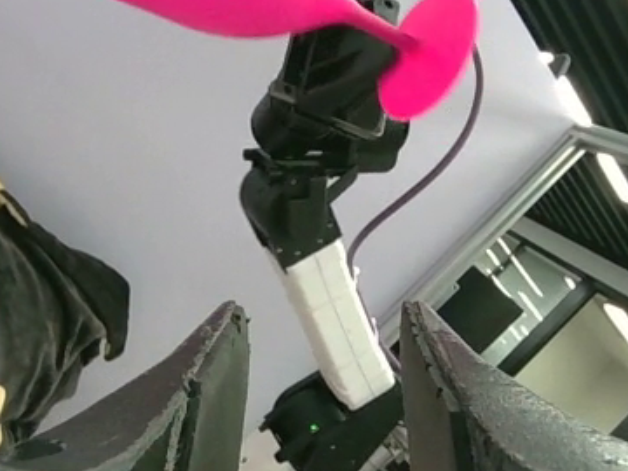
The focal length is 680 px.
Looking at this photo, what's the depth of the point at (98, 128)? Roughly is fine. 79 centimetres
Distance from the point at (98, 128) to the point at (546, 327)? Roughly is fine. 446 centimetres
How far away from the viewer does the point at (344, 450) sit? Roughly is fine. 64 centimetres
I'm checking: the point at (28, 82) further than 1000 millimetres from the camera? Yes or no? no
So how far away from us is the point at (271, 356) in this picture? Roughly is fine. 100 centimetres
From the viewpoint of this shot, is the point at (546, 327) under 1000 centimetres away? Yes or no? yes
